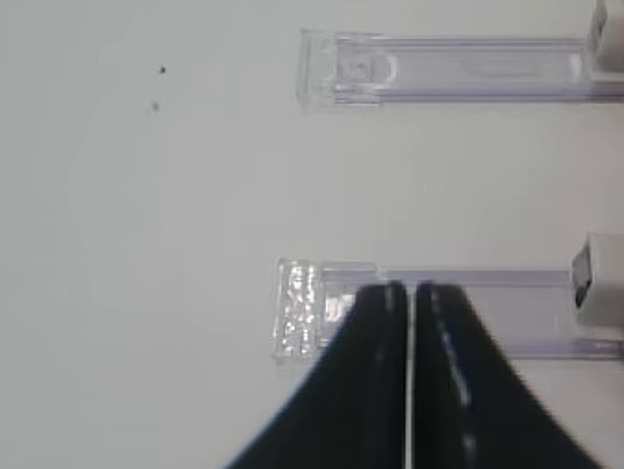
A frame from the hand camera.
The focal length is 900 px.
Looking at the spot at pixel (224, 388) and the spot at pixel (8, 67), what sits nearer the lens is the spot at pixel (224, 388).
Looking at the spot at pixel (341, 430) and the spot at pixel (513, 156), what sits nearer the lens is the spot at pixel (341, 430).
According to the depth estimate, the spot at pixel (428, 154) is 38.3 centimeters from the camera.
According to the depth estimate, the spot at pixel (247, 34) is 43.1 centimeters from the camera.
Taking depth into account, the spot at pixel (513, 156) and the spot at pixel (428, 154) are 3.6 centimeters apart.
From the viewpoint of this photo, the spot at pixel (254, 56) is 42.3 centimeters away.
